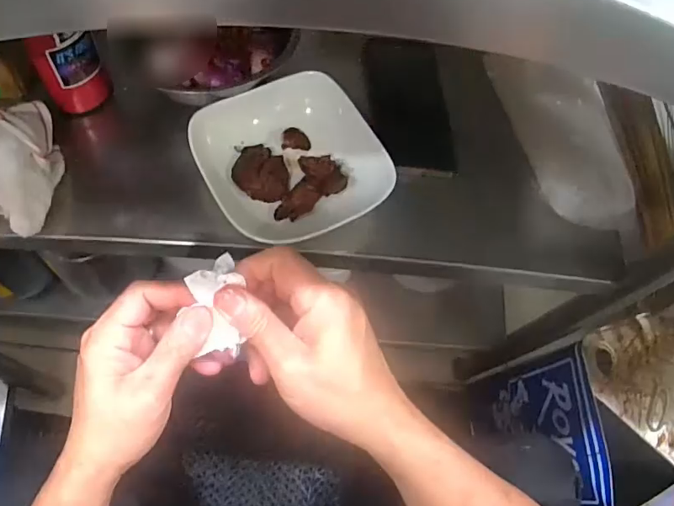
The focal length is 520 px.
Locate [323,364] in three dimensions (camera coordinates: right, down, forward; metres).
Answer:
(-0.007, 0.063, 0.289)

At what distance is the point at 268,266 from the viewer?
0.31 m

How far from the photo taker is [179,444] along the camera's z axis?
2.631 feet

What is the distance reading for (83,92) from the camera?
444 millimetres

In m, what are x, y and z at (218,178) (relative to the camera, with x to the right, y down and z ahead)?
(-0.100, -0.065, 0.436)

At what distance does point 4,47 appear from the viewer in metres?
0.40

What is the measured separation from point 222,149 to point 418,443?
29.6 centimetres

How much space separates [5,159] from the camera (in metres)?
0.36

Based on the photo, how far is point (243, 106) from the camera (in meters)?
0.44

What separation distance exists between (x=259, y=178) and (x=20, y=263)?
1.392ft

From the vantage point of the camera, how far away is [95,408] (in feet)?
0.88

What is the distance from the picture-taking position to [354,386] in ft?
0.96

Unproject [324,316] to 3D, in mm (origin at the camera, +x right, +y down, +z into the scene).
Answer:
(-7, 36, 292)

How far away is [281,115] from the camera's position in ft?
1.50
